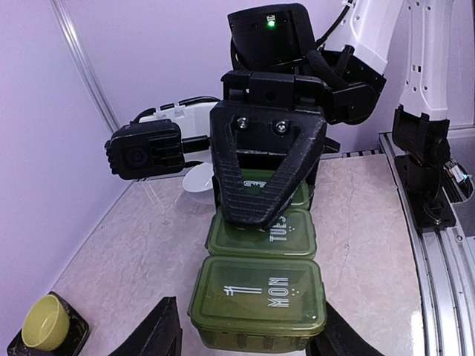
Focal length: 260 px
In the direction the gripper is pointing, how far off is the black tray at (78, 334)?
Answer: 12.3 cm
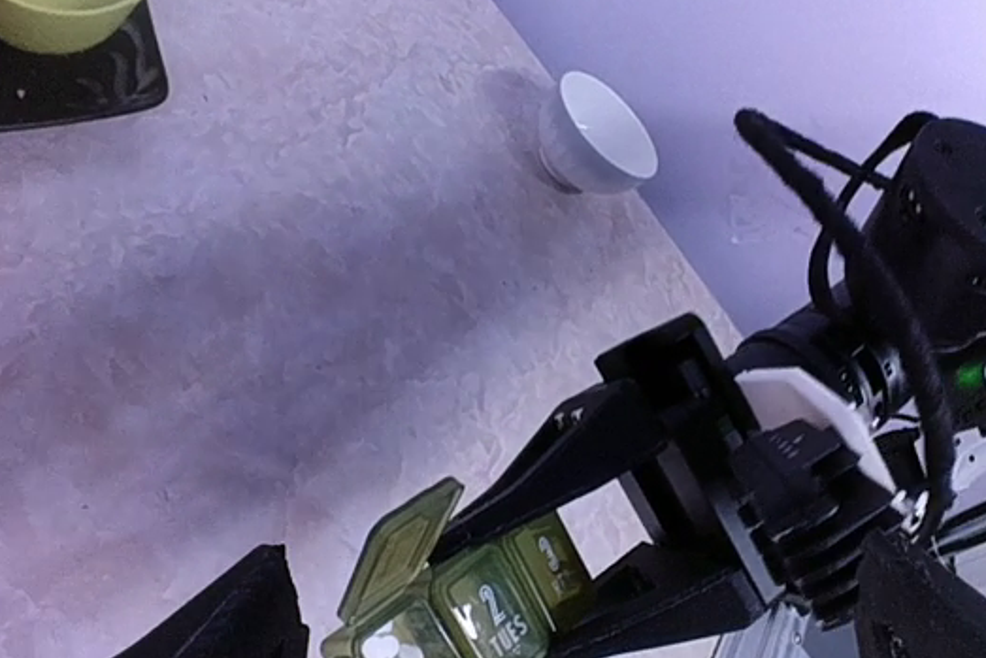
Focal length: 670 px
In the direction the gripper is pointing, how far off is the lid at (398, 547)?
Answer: 3.7 cm
